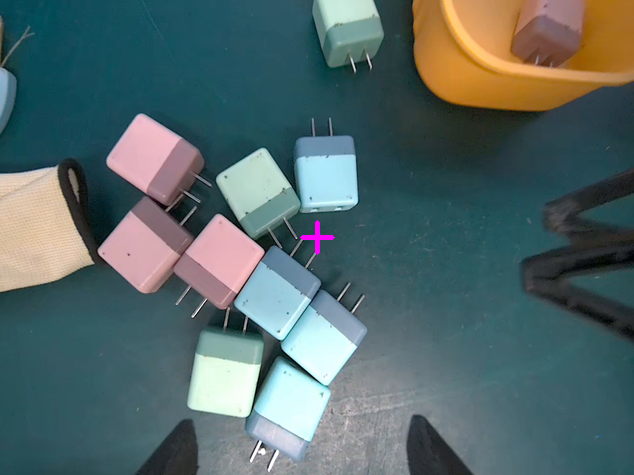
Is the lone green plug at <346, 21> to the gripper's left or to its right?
right
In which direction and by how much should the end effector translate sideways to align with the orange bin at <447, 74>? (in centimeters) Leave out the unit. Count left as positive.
-10.0
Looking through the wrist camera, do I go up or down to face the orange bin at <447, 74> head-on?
up
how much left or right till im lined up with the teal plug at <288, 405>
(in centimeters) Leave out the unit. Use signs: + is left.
+0.9
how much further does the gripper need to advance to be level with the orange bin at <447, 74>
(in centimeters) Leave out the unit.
18.4
